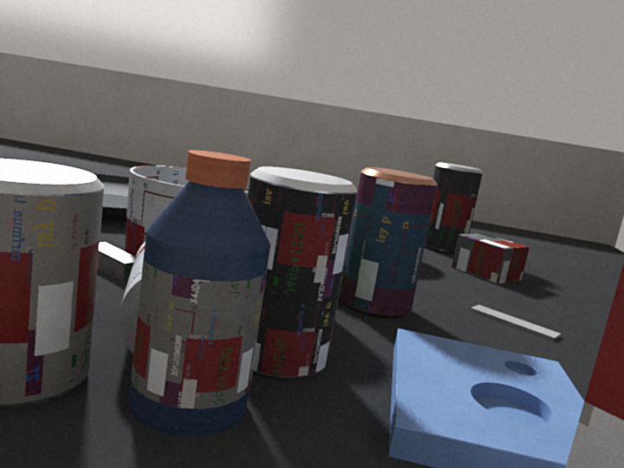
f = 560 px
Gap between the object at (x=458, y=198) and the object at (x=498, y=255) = 5 cm
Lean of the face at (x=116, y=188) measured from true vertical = 68°
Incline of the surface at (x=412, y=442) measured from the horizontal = 90°
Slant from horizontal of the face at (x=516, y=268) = 90°
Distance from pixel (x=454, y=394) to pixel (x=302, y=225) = 13 cm
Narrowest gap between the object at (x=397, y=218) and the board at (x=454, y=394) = 6 cm
